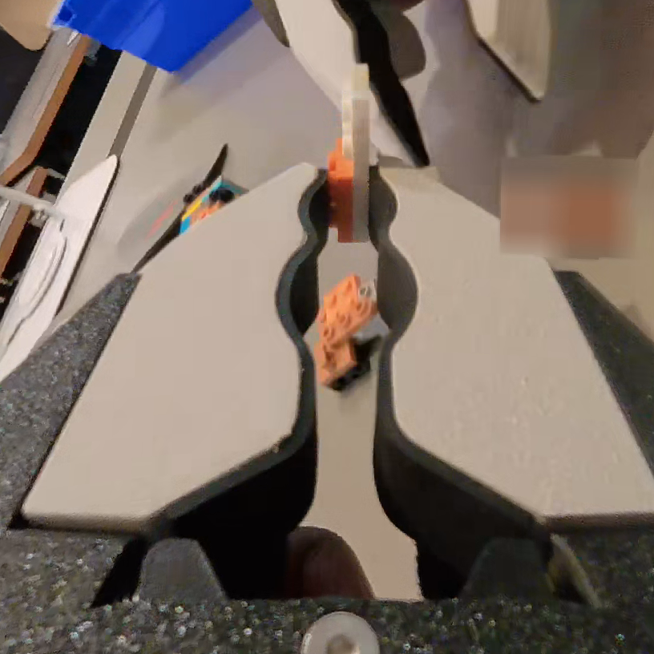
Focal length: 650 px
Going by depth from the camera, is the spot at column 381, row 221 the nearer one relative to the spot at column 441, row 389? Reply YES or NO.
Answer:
NO
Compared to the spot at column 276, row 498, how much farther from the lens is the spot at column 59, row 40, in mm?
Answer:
By about 2051 mm.
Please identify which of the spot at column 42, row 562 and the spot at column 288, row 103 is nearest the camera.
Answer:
Going with the spot at column 42, row 562.
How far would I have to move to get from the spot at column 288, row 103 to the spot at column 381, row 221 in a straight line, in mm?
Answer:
It's about 255 mm.
